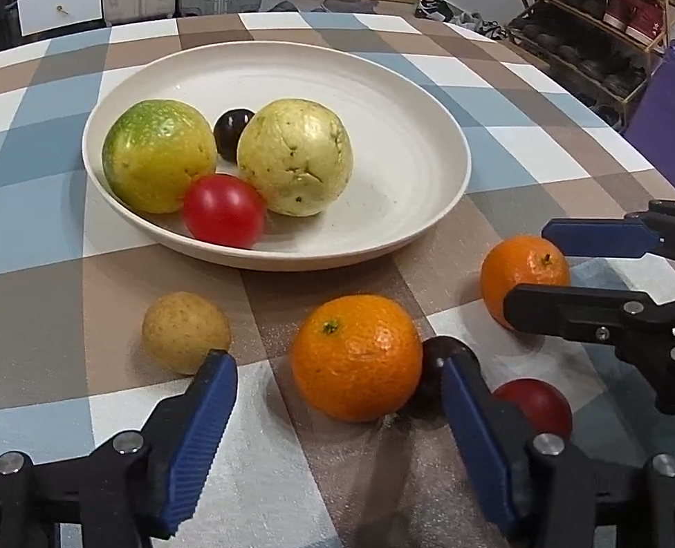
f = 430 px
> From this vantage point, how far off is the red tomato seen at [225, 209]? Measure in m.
0.173
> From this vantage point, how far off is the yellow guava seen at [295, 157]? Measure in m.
0.178
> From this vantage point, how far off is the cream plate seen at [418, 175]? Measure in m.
0.253
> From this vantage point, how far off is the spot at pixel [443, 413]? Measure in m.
0.165
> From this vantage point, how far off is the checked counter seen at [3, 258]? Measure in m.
0.172
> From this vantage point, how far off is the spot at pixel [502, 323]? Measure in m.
0.195
